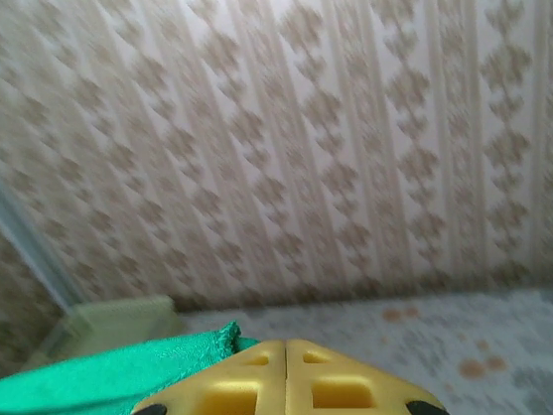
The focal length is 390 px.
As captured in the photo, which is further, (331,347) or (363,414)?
(331,347)

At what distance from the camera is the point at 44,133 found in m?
0.802

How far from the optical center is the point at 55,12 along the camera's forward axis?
2.167 ft

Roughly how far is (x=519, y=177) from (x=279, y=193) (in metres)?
0.428

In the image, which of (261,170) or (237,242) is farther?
(237,242)

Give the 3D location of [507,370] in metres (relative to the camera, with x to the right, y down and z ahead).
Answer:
(0.376, 0.266, 0.619)

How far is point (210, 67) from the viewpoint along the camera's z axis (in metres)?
0.660

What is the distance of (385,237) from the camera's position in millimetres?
774

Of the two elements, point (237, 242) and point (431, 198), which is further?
point (237, 242)

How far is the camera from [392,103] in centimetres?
63.4

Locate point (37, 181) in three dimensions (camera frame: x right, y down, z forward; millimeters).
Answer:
(-542, -60, 876)

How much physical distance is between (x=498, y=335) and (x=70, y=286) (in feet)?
3.341

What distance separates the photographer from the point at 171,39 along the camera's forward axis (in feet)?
2.126

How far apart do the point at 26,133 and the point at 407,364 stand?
884mm

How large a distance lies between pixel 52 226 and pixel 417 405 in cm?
105.5

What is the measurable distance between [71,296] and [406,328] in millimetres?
864

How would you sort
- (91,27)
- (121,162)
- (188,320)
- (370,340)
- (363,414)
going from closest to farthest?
(363,414)
(91,27)
(370,340)
(121,162)
(188,320)

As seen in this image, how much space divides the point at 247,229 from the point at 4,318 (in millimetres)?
609

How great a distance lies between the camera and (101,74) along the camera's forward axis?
707 mm

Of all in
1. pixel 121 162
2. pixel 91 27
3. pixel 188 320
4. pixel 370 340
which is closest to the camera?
pixel 91 27

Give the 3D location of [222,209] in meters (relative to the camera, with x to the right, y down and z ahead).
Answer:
(-0.113, 0.005, 0.818)

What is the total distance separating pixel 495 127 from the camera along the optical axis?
0.622m

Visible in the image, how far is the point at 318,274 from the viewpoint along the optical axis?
2.819 ft
